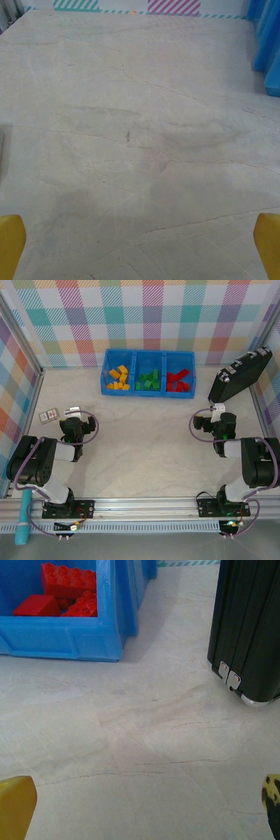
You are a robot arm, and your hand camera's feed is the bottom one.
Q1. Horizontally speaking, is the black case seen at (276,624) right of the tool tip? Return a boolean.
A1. true

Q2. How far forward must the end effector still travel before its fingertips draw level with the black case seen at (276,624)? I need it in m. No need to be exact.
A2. 0.06

